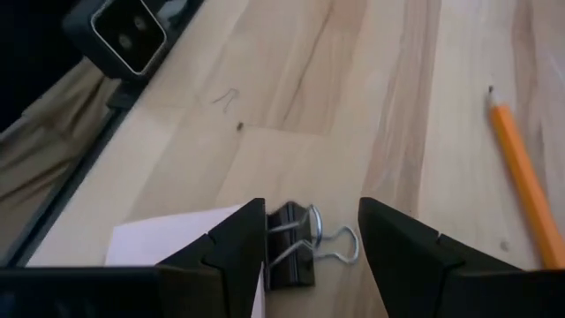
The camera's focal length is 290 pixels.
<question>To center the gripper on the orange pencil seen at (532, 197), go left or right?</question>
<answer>right</answer>
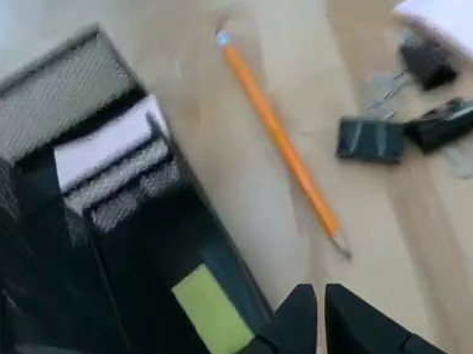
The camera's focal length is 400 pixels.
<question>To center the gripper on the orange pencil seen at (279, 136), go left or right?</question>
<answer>left</answer>
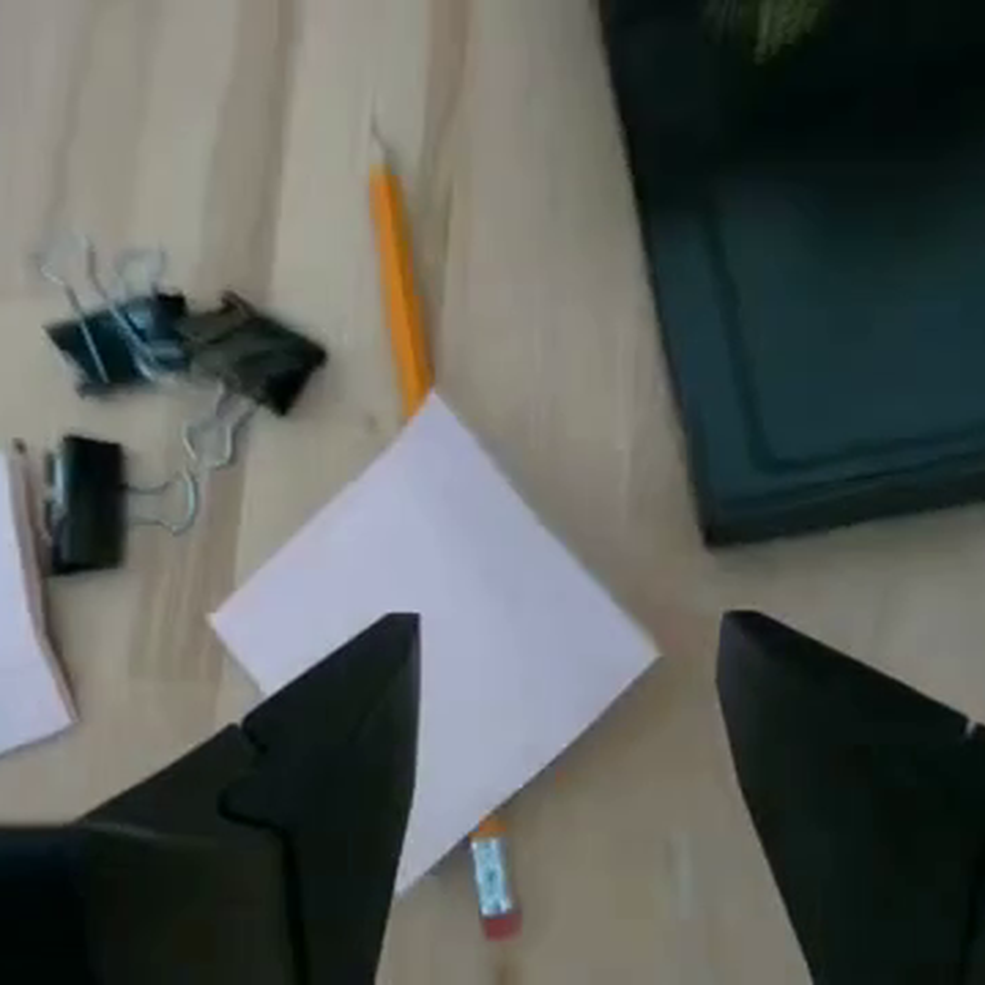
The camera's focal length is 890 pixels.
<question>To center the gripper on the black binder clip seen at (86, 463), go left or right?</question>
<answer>left</answer>
